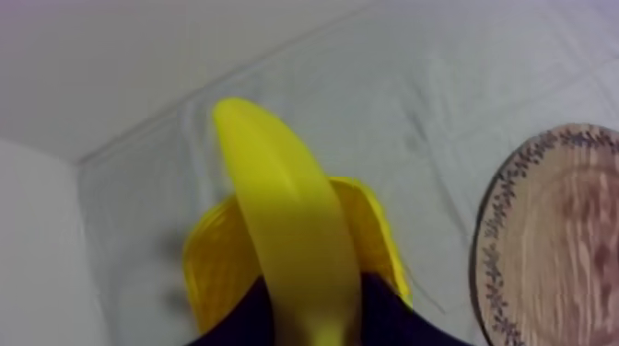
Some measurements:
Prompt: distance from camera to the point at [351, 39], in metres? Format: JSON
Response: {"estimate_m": 0.448}

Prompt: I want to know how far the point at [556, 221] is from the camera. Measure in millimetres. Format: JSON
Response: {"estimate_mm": 338}

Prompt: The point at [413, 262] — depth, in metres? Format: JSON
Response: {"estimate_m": 0.378}

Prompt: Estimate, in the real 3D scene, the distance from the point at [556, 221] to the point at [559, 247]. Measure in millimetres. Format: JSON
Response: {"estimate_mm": 32}

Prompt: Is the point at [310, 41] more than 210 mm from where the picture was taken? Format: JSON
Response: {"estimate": true}

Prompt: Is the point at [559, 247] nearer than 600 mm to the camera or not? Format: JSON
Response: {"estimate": true}

